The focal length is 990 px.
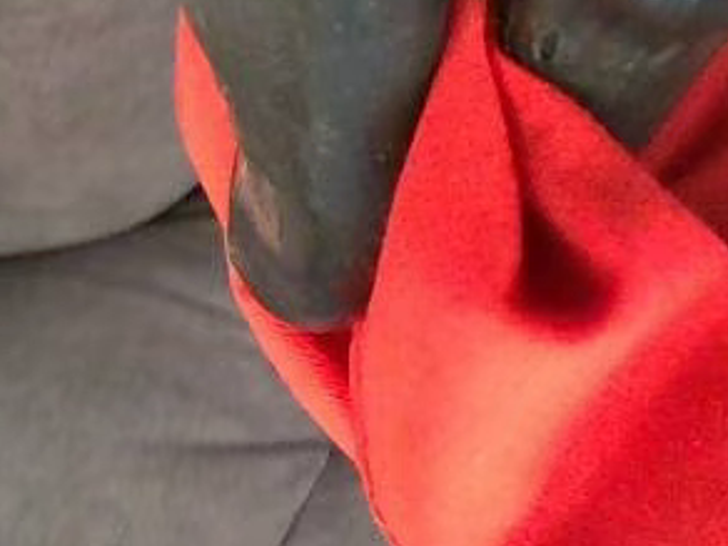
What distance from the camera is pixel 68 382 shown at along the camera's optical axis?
425 mm

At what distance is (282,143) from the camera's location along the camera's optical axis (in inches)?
2.47

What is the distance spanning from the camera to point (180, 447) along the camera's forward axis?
436mm

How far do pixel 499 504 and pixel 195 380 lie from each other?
0.394m

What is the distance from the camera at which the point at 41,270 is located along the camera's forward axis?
17.37 inches

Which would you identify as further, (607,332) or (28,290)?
(28,290)

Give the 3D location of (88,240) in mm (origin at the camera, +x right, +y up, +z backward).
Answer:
(-124, 14, -453)

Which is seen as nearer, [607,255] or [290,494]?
[607,255]

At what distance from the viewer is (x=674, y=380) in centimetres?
6.2

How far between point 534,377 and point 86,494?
388 mm

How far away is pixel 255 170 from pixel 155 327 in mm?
391

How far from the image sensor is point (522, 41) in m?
0.059

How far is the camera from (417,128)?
0.199 feet

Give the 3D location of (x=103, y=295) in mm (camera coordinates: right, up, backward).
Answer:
(-115, -10, -444)

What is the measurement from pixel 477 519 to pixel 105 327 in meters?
0.393

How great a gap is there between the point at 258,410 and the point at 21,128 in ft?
0.524

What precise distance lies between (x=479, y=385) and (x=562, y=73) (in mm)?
20

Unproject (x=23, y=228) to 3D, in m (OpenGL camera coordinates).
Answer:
(-0.148, 0.019, -0.440)

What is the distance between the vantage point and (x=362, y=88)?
0.058 meters

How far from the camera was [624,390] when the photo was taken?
0.196 feet
